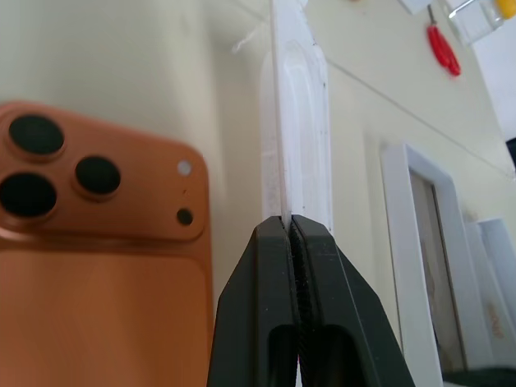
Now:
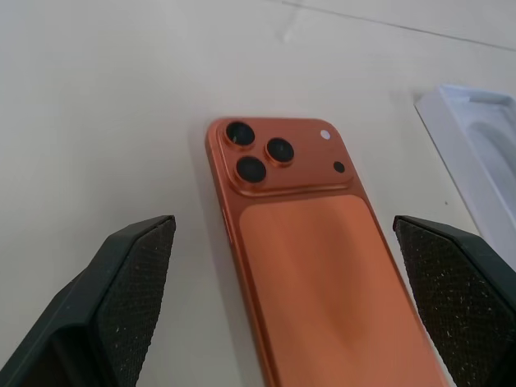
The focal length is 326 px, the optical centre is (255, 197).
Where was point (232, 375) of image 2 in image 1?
out of view
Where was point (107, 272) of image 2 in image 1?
on the gripper
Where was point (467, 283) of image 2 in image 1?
on the gripper
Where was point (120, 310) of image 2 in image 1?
on the gripper
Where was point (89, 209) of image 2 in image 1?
out of view
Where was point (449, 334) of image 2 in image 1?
on the gripper
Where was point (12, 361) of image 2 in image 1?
on the gripper
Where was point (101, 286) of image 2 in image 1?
on the gripper
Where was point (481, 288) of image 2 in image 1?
on the gripper
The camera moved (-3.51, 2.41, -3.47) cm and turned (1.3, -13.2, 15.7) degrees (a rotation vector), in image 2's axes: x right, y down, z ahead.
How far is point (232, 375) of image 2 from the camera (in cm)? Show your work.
Same point in image 1: out of view, so can't triangulate
Depth by eye ≈ 11.5 cm
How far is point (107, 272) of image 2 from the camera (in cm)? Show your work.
Same point in image 1: it moves with the camera, so can't triangulate
Depth by eye ≈ 6.4 cm
